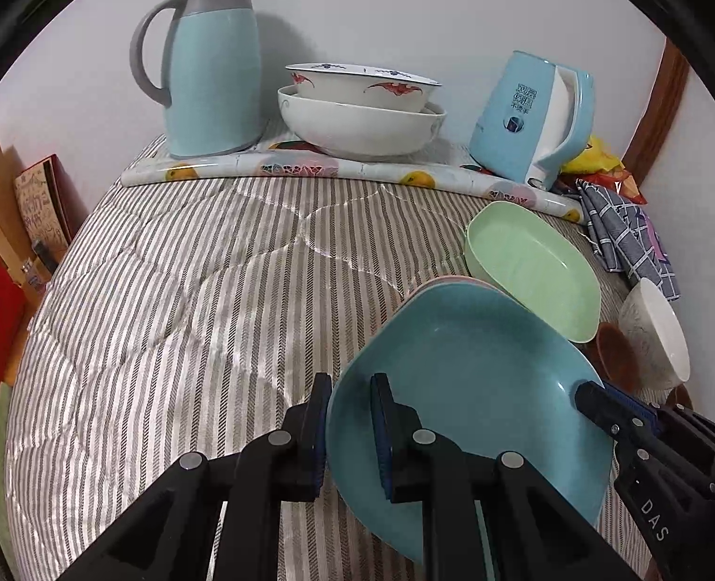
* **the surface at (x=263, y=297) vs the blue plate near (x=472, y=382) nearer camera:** the blue plate near (x=472, y=382)
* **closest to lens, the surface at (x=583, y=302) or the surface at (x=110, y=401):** the surface at (x=110, y=401)
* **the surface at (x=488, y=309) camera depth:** 15.3 cm
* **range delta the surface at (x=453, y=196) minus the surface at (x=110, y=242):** 10.8 cm
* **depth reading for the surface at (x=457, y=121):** 41.3 cm
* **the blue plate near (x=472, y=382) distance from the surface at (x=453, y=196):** 22.7 cm
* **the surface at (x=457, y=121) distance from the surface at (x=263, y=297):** 43.9 cm
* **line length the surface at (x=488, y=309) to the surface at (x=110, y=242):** 31.2 cm
